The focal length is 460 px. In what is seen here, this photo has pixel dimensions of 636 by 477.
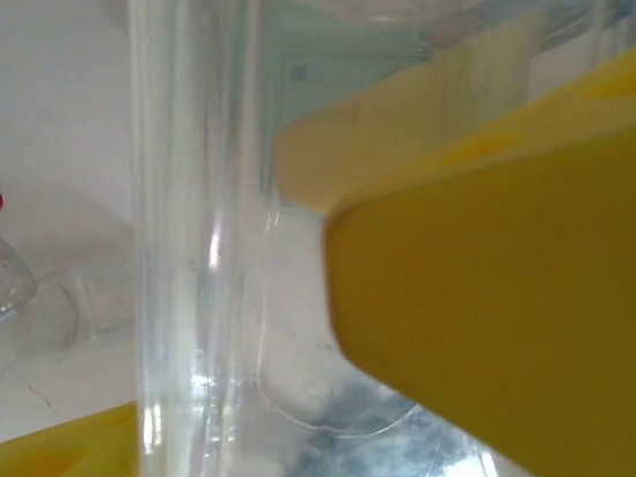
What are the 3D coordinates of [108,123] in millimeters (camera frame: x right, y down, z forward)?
(-205, -112, 452)

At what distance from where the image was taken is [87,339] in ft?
1.138

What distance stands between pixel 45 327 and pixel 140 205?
147 millimetres

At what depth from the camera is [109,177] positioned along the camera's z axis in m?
0.425

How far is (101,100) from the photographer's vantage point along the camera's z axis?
458 mm

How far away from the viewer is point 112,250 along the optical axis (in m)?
0.396

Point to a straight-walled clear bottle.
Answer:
[195, 261]

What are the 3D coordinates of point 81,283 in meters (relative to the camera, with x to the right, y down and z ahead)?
(-0.186, 0.035, 0.362)

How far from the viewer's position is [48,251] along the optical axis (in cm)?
35.4

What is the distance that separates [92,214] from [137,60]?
0.220m

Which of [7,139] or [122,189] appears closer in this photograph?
[7,139]

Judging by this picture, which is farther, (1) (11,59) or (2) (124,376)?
(1) (11,59)

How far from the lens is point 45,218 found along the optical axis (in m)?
0.364

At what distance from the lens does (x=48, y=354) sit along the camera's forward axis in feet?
1.055

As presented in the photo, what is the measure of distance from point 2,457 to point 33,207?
1.123 feet

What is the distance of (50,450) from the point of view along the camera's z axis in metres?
0.073

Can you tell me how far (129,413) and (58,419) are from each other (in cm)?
27.5

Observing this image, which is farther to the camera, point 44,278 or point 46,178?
point 46,178
